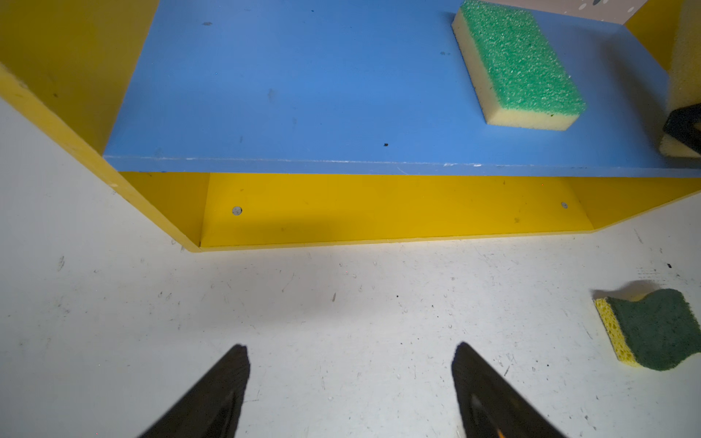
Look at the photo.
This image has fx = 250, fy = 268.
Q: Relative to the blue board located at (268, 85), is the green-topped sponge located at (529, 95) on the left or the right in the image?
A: right
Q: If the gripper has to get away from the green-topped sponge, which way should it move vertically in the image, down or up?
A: down
